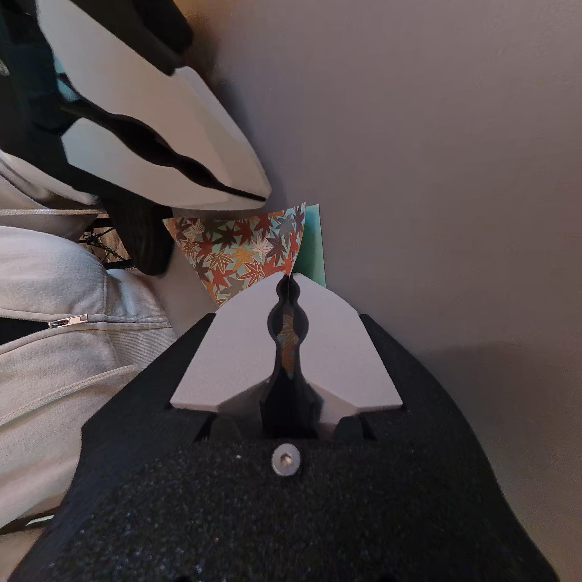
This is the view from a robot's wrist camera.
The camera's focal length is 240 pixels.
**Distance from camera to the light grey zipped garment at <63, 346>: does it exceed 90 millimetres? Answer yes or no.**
yes

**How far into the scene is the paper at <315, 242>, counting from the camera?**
131 millimetres

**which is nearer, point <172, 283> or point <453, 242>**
point <453, 242>

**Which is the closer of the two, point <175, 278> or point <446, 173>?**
point <446, 173>

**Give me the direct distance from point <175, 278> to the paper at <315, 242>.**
197 millimetres

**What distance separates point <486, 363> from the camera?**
93 millimetres

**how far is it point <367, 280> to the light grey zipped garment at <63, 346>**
269 millimetres

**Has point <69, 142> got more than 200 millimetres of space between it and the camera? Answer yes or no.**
no

